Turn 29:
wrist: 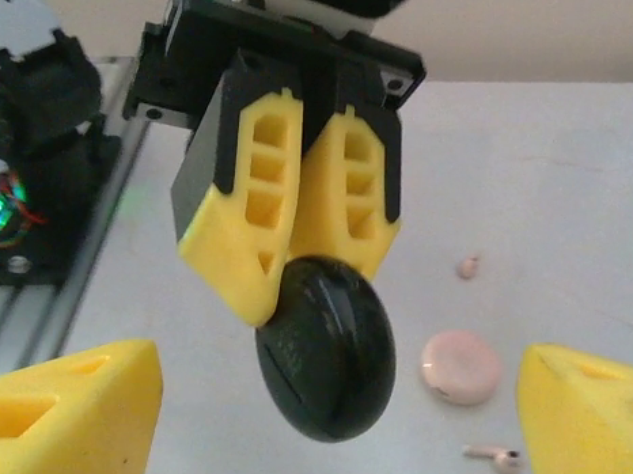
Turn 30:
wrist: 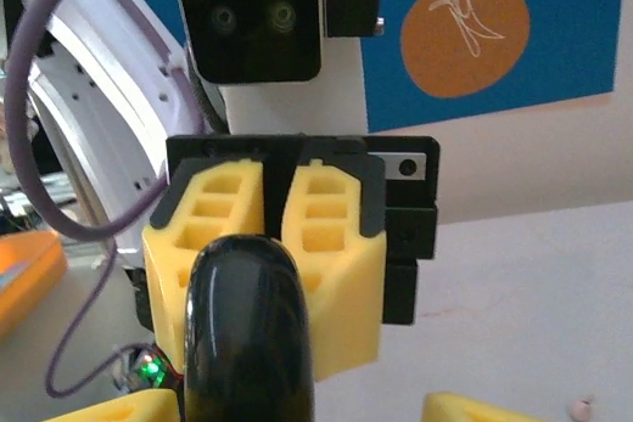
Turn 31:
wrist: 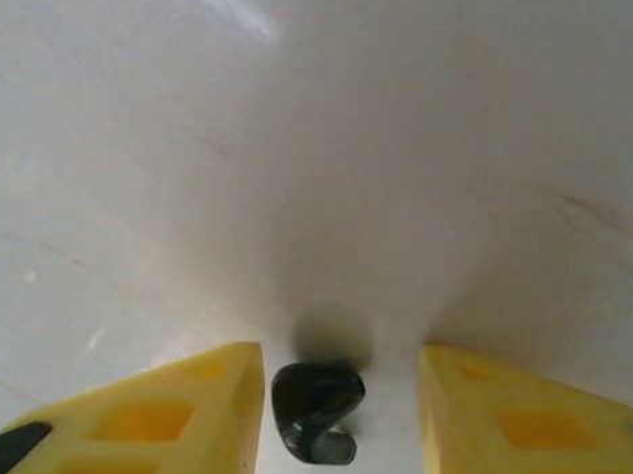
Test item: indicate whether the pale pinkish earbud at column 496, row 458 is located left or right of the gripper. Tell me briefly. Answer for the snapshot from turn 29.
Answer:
right
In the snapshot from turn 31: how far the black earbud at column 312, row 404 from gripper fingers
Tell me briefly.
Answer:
Around 0.3 inches, I'd say.
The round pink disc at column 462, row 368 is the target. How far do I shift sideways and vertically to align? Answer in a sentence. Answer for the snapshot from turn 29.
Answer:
You'd go 3.1 inches to the right and 7.4 inches down.
